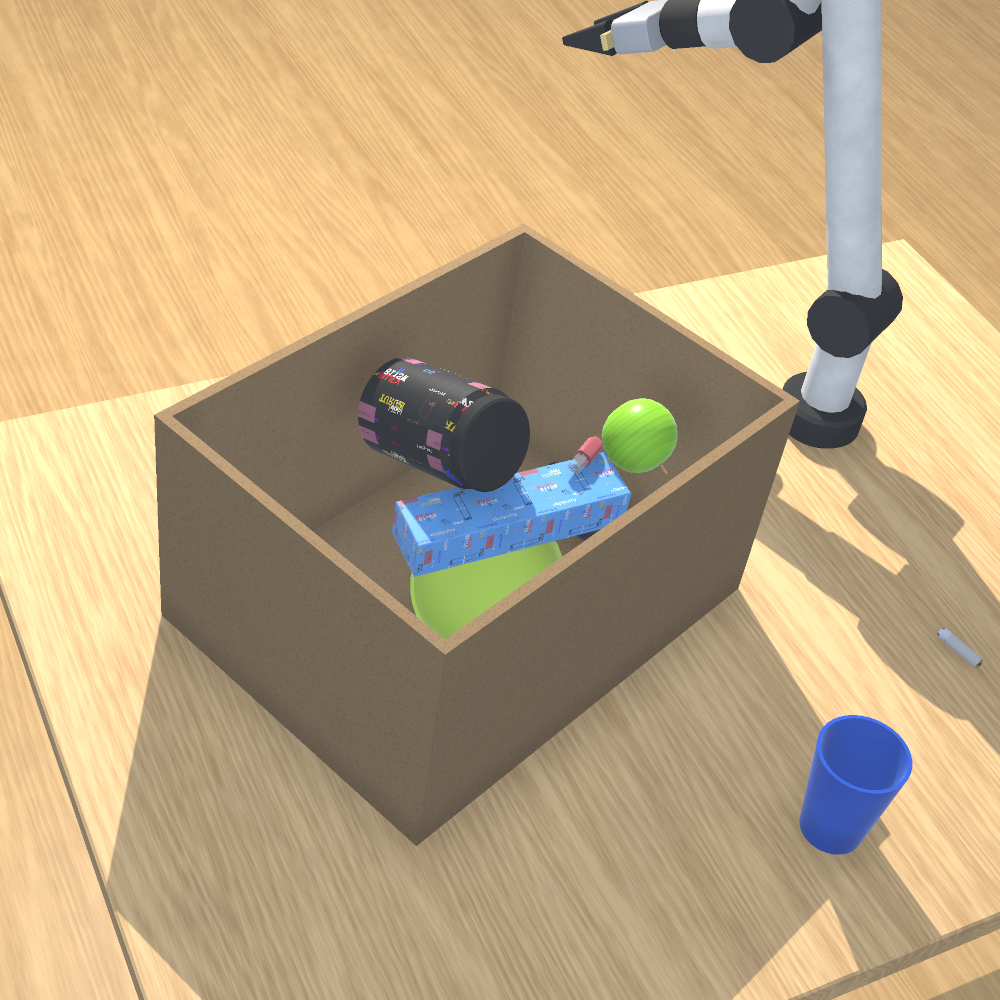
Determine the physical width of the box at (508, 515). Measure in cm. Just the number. 5
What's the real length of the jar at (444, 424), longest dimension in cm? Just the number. 14
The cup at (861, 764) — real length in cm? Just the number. 11
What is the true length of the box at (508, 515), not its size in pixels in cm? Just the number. 19
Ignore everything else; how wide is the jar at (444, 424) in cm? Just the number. 8
